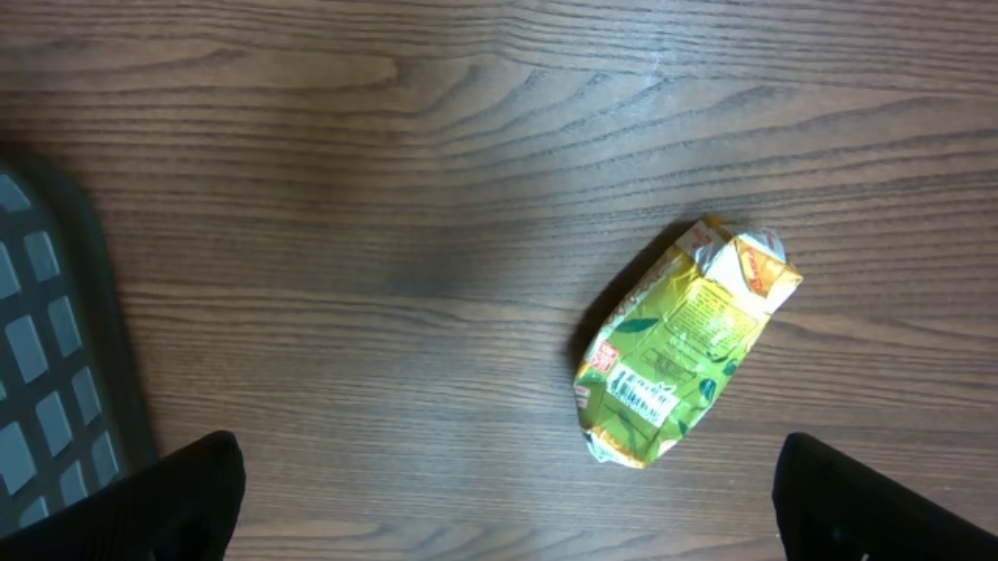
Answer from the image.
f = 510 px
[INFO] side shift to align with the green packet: Right by 3 in
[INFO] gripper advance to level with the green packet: 5 in
